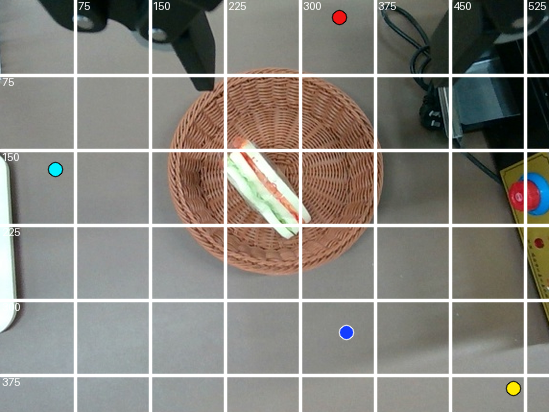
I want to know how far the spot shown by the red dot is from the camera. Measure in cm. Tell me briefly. The camera is 62.1cm from the spot shown by the red dot.
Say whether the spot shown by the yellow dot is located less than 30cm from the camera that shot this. no
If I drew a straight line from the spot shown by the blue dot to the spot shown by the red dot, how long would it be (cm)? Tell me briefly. Approximately 50.1cm.
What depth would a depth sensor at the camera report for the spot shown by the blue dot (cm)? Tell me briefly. That's 51.8cm.
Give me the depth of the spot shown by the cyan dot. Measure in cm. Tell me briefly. About 55.0cm from the camera.
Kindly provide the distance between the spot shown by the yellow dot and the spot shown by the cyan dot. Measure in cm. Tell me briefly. ~72.6cm
